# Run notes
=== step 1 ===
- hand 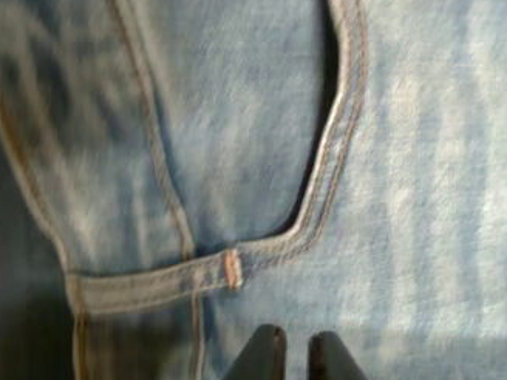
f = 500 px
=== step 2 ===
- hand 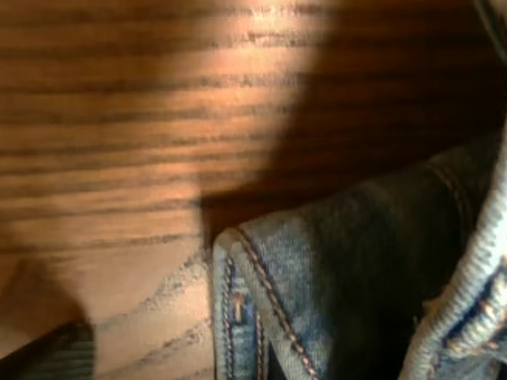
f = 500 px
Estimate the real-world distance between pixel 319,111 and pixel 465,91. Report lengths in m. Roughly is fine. That's roughly 0.03 m.
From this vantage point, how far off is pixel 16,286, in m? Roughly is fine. It's roughly 0.09 m from the lens.
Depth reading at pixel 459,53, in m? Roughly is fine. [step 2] Looks like 0.08 m.
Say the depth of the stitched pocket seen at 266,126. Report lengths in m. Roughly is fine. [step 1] It's 0.15 m away.
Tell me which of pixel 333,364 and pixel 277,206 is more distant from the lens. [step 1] It's pixel 277,206.
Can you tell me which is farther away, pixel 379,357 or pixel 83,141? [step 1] It's pixel 379,357.
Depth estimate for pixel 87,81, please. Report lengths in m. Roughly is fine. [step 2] Depth: 0.08 m.
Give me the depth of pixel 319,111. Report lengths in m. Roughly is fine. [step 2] Depth: 0.08 m.
